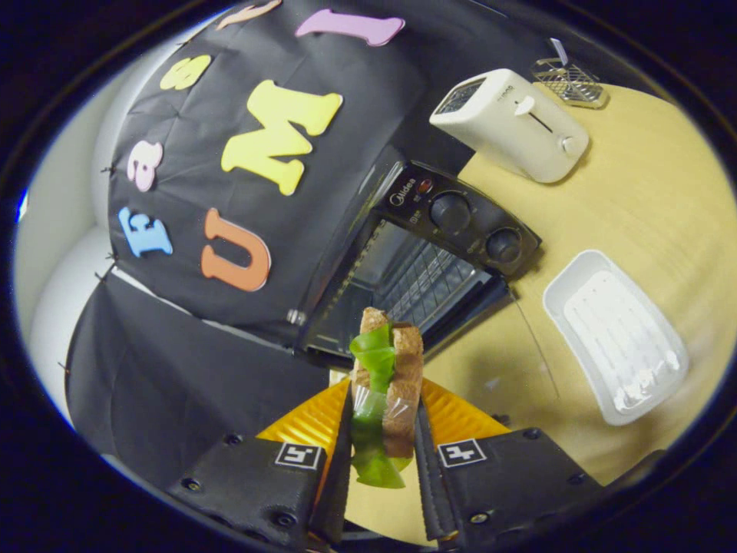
Q1. Find the distance between pixel x=298, y=117 and the brown-bread sandwich seen at x=404, y=369. Spell it out.
A1. seven hundred six millimetres

Q2. what depth is the white toaster seen at x=515, y=124 at
Spell it out.
A2. one hundred eighty millimetres

Q3. Find the depth of the brown-bread sandwich seen at x=404, y=369. Spell it out.
A3. one hundred seven millimetres

Q4. Please tell me the depth of pixel x=478, y=332 as seen from the camera. Spell it out.
A4. two hundred eighty-eight millimetres

Q5. Which is closest to the camera between pixel x=298, y=117 and pixel x=388, y=386?
A5. pixel x=388, y=386

Q6. What's the depth of pixel x=312, y=256 in this frame? Spell it out.
A6. seven hundred ninety-nine millimetres

Q7. Find which of pixel x=211, y=190 and pixel x=248, y=352 lies farther from the camera.
A7. pixel x=248, y=352

